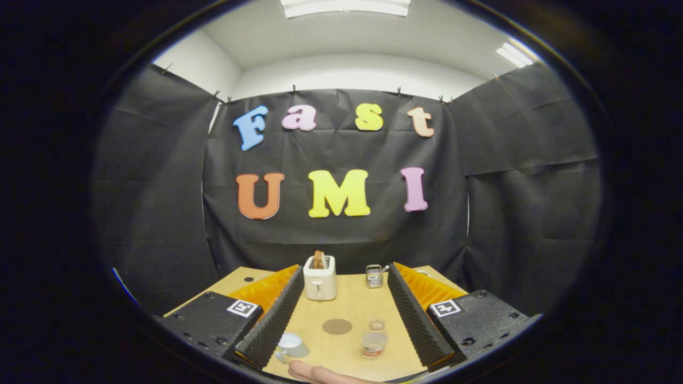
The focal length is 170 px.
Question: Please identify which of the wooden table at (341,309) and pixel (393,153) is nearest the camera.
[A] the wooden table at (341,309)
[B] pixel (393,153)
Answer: A

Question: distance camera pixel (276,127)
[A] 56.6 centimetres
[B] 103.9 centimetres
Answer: B

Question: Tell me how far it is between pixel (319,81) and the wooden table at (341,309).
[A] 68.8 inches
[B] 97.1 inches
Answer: A

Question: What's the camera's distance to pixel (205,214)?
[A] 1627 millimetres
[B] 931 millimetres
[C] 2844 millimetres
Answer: B

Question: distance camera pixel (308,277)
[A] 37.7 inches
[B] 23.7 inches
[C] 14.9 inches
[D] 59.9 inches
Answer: B

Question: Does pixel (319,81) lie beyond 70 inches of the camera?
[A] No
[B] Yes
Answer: A

